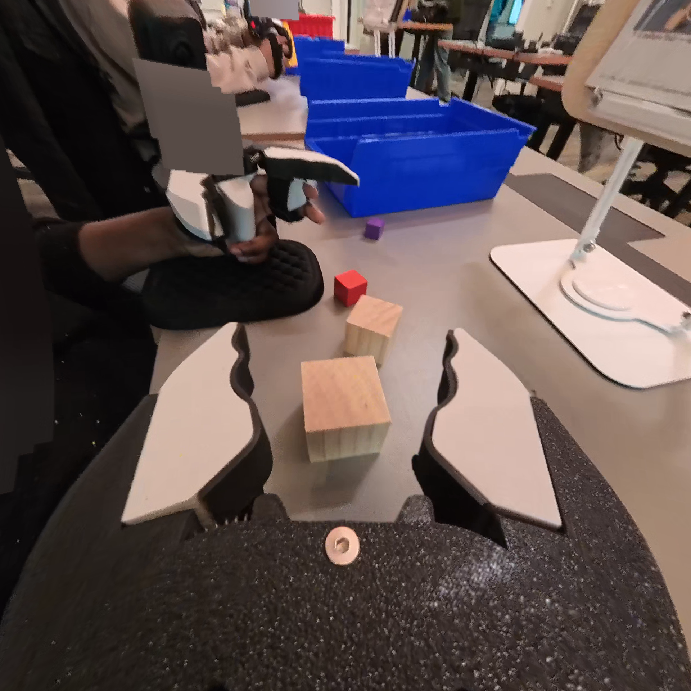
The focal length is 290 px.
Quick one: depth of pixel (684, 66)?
~21.8 cm.
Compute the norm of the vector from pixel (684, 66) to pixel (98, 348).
~55.2 cm.
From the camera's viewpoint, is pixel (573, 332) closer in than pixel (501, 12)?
Yes.
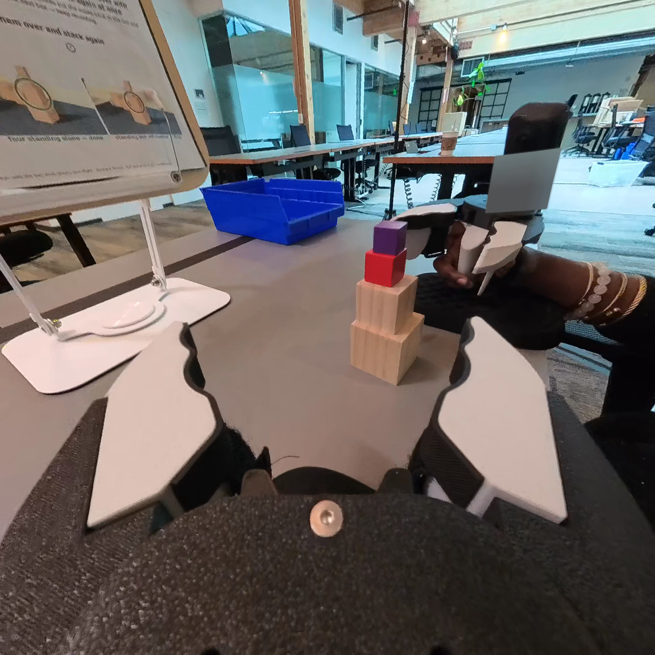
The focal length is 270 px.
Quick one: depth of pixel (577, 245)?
~241.2 cm.
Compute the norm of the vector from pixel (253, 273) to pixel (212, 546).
~47.1 cm.
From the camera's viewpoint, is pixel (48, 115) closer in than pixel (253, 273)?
Yes.
